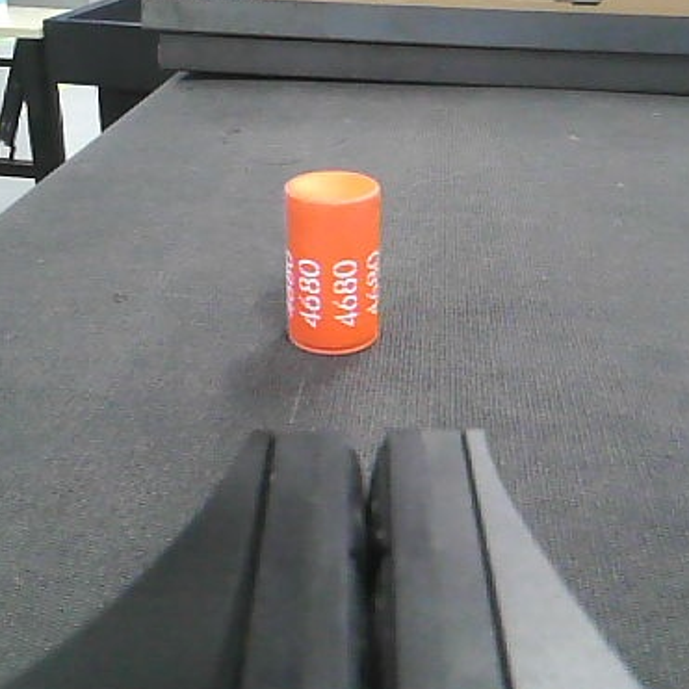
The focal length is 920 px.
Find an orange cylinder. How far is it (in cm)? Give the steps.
Pixel: (331, 207)
Opposite edges: (332, 171), (332, 353)
Size in the image = 353 - 171 = 182 px
Physical size ≈ 8.7 cm
Distance = focal length · physical size / size in the image = 920 · 8.7 / 182 = 44.0 cm
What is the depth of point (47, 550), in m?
0.317
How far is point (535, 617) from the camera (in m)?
0.078
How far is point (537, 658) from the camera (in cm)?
7.4
